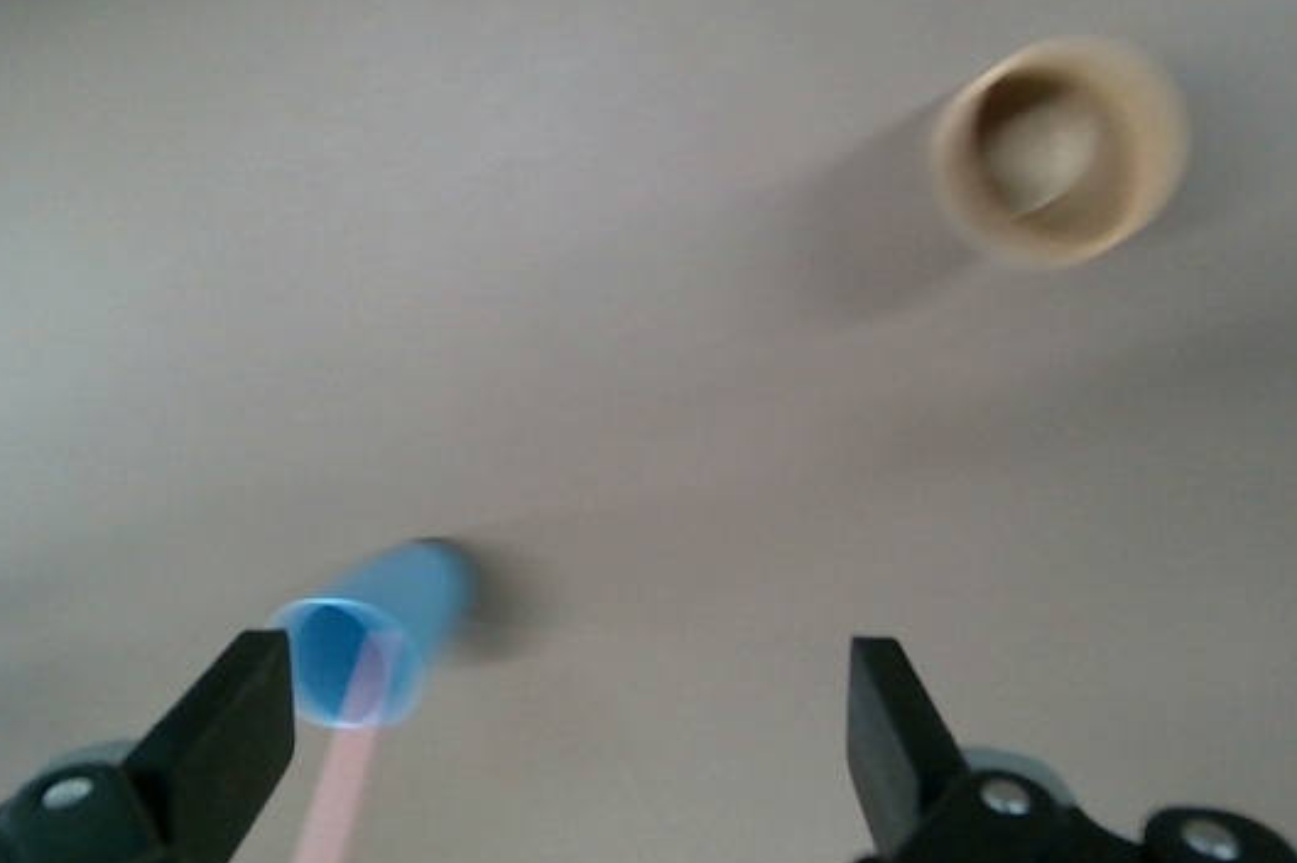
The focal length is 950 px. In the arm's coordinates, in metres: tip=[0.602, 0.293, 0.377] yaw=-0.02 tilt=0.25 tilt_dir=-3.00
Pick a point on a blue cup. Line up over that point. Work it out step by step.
Blue cup: at (400, 604)
Spot straight below the gripper: (781, 317)
Error right in the picture ≈ -0.205 m
Error up in the picture ≈ -0.160 m
Picture right, in the arm's axes = (cos(yaw), sin(yaw)) = (cos(-0.02), sin(-0.02)) = (1.000, -0.020)
Picture up, in the arm's axes = (-sin(yaw), cos(yaw)) = (0.020, 1.000)
Move = error right · picture right + error up · picture up = -0.205 · (1.000, -0.020) + (-0.160) · (0.020, 1.000) = (-0.208, -0.156) m
New position = tip + move = (0.602, 0.293) + (-0.208, -0.156) = (0.394, 0.137) m
Distance to move = √((-0.208)² + (-0.156)²) = 0.260 m
Lined up before the move (within 0.02 m)? 0.260 ≥ 0.02, so no
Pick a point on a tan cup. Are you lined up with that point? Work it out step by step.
Tan cup: at (1060, 150)
Spot straight below the gripper: (781, 317)
Error right in the picture ≈ 0.137 m
Error up in the picture ≈ 0.089 m
Picture right, in the arm's axes = (cos(yaw), sin(yaw)) = (cos(-0.02), sin(-0.02)) = (1.000, -0.020)
Picture up, in the arm's axes = (-sin(yaw), cos(yaw)) = (0.020, 1.000)
Move = error right · picture right + error up · picture up = 0.137 · (1.000, -0.020) + 0.089 · (0.020, 1.000) = (0.139, 0.086) m
New position = tip + move = (0.602, 0.293) + (0.139, 0.086) = (0.741, 0.379) m
Distance to move = √(0.139² + 0.086²) = 0.163 m
Lined up (within 0.02 m)? 0.163 ≥ 0.02, so no
